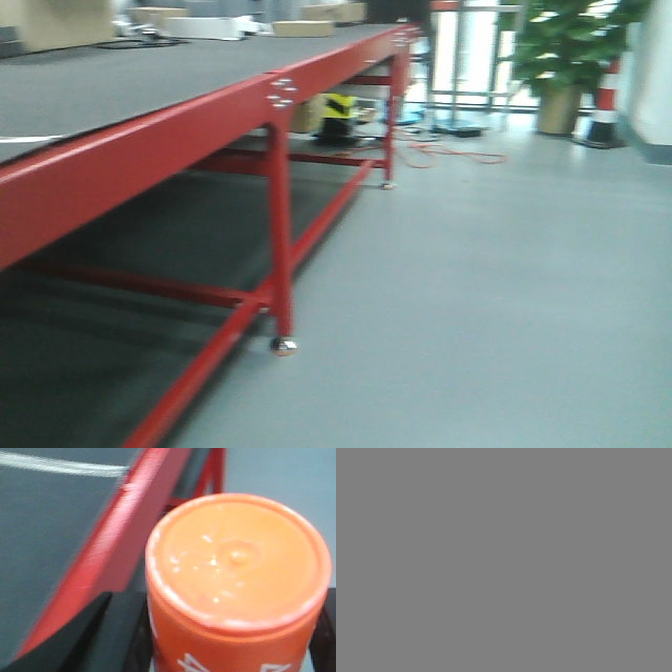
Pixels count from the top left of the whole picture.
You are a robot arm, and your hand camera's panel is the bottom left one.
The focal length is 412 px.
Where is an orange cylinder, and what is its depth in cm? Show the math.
Location: (238, 602)
Edges: (148, 605), (322, 605)
Size in the image = 322 − 148 = 174 px
Physical size ≈ 4.2 cm
Depth = focal length × physical size / size in the image = 412 × 4.2 / 174 = 9.9 cm
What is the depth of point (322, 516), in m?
1.735
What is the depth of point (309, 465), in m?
1.979
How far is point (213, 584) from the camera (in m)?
0.095
